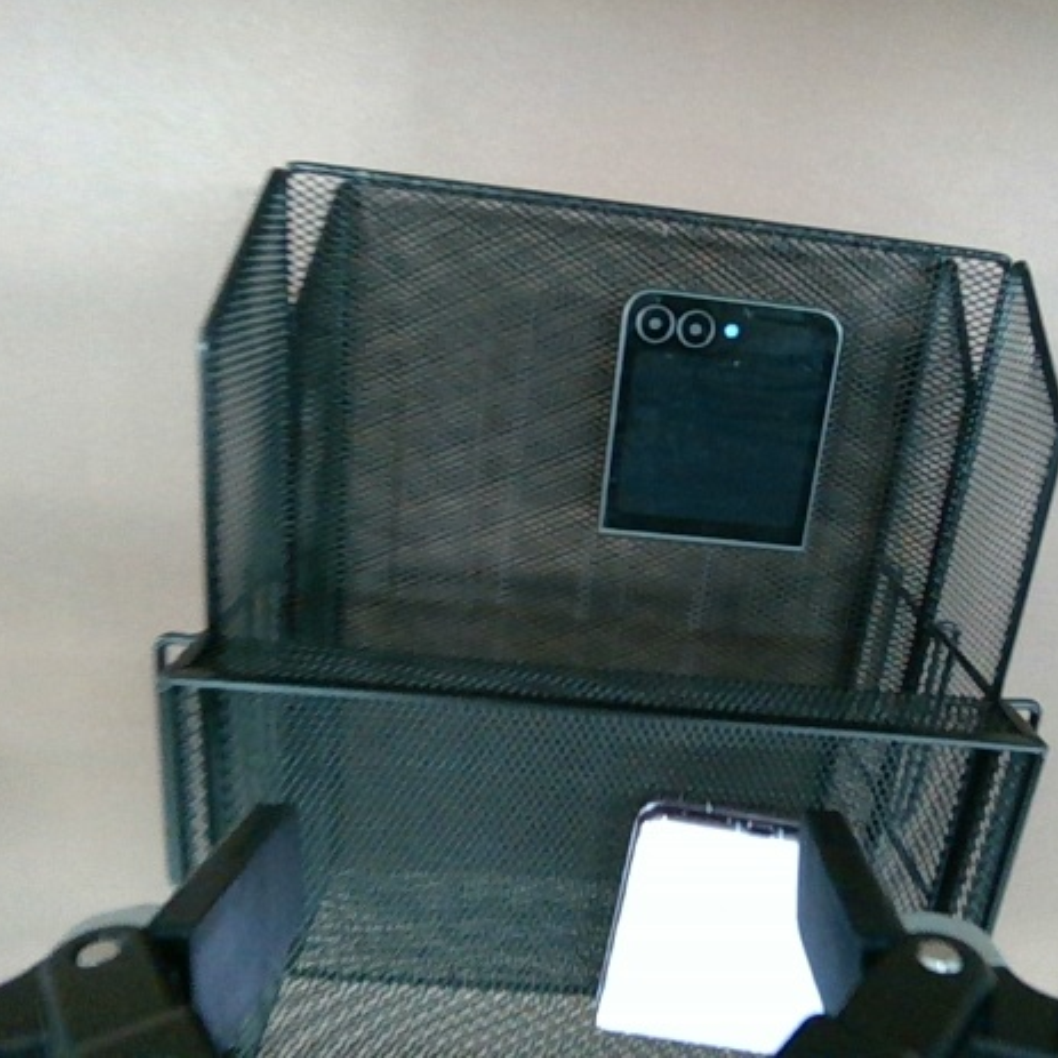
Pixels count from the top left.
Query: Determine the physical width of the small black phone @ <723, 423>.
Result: approximately 7 centimetres
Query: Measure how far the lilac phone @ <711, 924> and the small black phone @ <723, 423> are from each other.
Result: approximately 16 centimetres
